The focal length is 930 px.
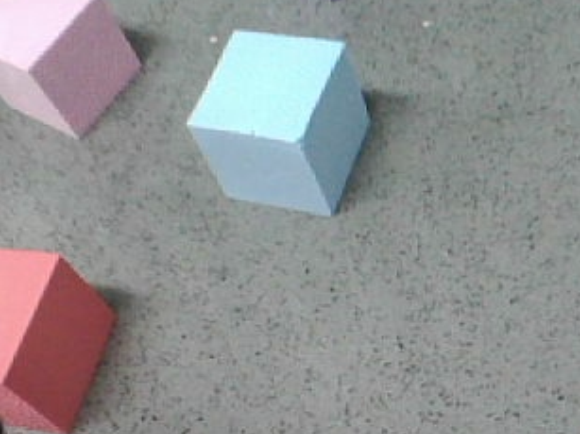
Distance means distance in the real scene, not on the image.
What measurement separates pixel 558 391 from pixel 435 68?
188 mm

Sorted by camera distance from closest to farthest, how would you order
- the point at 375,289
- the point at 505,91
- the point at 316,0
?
the point at 375,289, the point at 505,91, the point at 316,0

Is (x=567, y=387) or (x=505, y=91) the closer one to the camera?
(x=567, y=387)

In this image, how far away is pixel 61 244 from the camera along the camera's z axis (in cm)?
49.2

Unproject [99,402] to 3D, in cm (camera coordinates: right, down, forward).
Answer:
(-8.9, 8.6, 43.3)

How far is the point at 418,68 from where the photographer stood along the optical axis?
1.615ft

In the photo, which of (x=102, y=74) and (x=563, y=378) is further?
(x=102, y=74)

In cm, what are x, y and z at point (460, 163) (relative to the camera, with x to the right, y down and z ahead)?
(8.3, -2.6, 45.2)

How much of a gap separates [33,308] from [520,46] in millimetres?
276

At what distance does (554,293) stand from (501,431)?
6.6 cm

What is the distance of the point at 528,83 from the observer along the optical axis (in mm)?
468

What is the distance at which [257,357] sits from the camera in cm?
42.4

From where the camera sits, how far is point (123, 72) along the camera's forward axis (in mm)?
538

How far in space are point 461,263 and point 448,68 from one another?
0.118 meters

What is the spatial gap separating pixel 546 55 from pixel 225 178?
6.89 inches

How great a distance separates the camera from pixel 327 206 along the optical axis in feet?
1.468

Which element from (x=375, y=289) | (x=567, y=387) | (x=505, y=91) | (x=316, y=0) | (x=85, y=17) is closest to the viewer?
(x=567, y=387)

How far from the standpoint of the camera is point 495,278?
1.357ft

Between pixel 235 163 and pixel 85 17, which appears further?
pixel 85 17

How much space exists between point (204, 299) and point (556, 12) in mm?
236

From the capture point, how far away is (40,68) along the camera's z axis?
19.24 inches

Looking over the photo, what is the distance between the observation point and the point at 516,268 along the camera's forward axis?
413mm

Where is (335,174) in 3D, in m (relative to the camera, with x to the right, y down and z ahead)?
(0.022, -0.020, 0.447)
